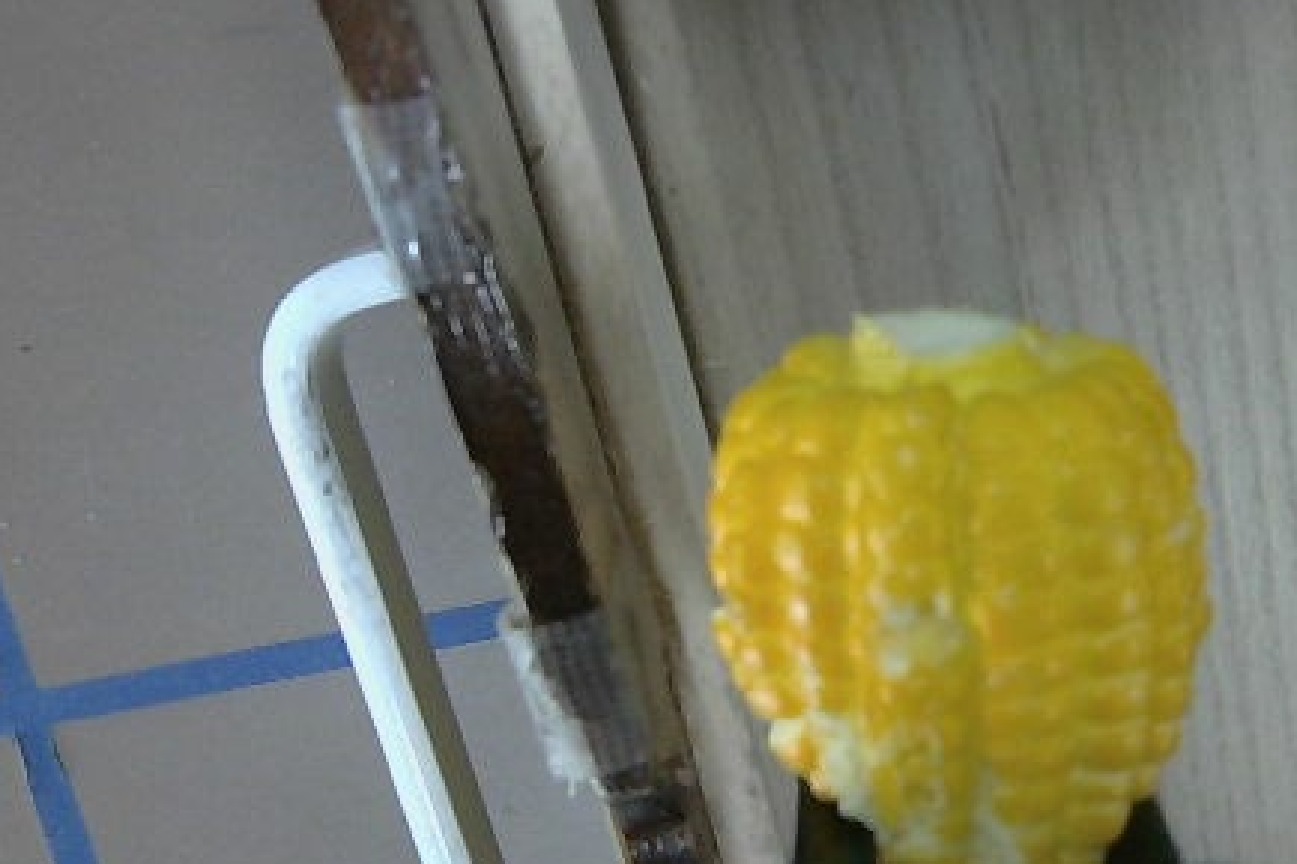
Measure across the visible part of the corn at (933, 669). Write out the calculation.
Physical span: about 4.2 cm
Endpoints: (733, 669), (1190, 669)
Span in the image = 1190 - 733 = 457 px
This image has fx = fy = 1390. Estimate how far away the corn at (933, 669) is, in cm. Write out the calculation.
Distance from the camera = focal length * physical span / span in the image = 1390 * 4.2 / 457 = 12.8 cm
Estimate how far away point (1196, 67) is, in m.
0.22
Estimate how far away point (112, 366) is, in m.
0.33
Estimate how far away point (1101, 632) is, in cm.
12.1
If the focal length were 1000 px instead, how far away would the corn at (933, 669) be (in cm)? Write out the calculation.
Distance from the camera = focal length * physical span / span in the image = 1000 * 4.2 / 457 = 9.2 cm
